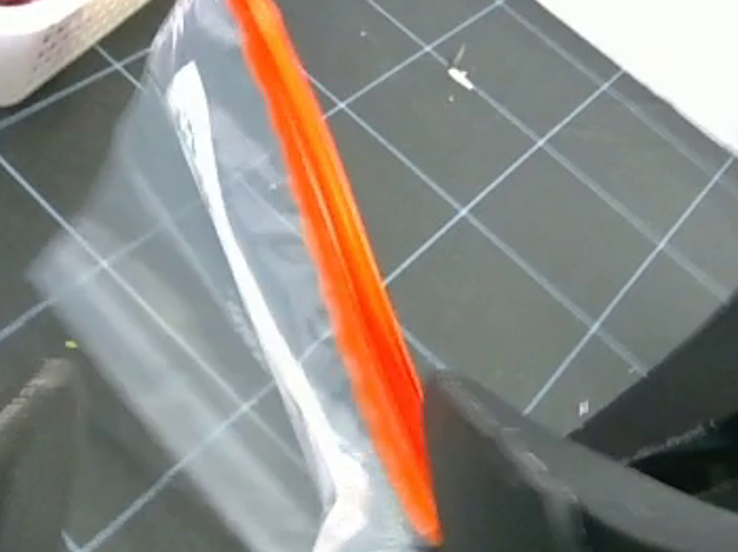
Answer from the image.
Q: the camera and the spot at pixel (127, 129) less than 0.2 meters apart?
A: Nope.
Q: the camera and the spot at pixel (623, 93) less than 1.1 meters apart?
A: Yep.
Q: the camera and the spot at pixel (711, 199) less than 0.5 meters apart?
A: Nope.
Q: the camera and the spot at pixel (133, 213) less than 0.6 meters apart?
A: Yep.
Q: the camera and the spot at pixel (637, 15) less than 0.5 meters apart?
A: Nope.
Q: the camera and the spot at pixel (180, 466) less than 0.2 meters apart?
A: Nope.
